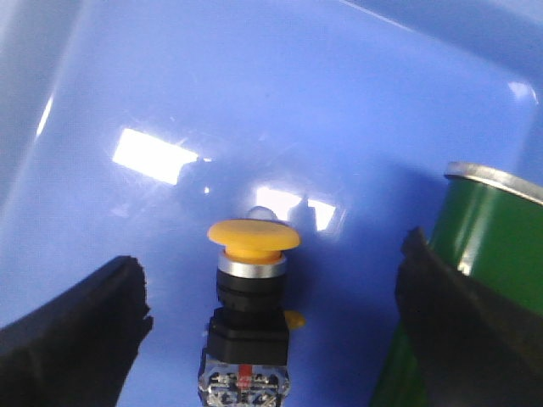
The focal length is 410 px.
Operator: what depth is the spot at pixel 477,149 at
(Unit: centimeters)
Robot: Looks like 20.9 centimeters.
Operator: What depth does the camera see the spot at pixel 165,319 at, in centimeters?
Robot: 19.6 centimeters, roughly.
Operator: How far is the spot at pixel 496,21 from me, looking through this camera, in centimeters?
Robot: It's about 18.6 centimeters away.
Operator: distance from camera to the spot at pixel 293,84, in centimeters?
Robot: It's 20.1 centimeters away.
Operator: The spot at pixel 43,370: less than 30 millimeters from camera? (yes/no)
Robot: No.
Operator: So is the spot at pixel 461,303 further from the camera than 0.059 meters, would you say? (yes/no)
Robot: Yes.
